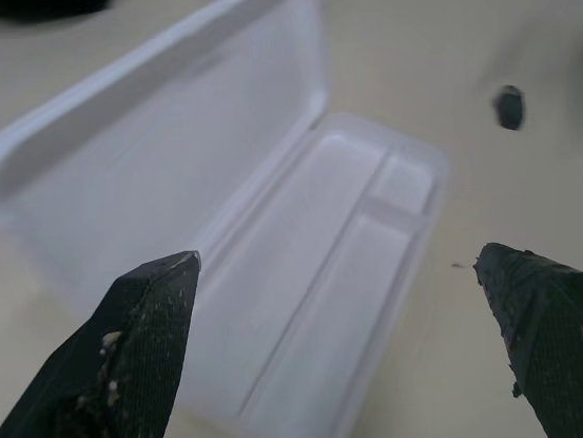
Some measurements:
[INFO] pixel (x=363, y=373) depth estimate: 18 cm
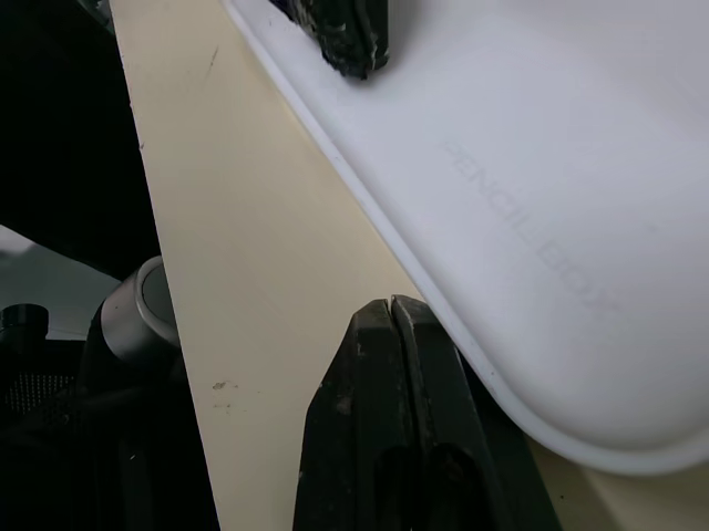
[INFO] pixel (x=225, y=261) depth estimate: 13 cm
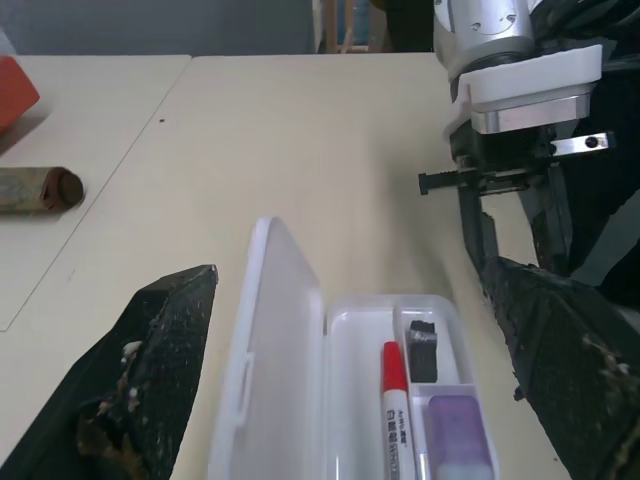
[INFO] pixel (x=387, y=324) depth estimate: 27 cm
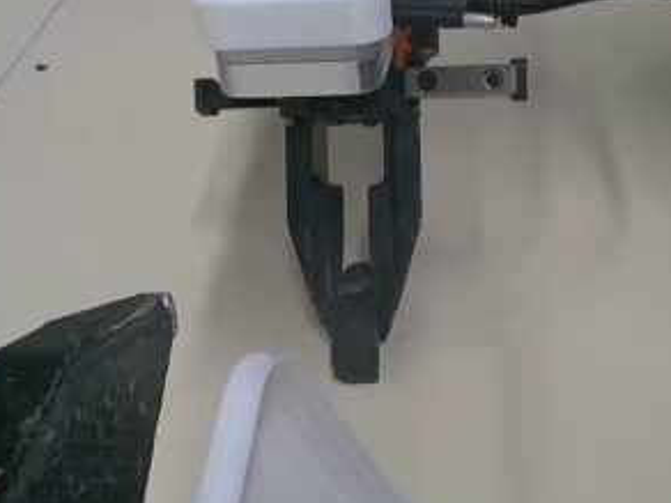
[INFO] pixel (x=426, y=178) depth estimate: 35 cm
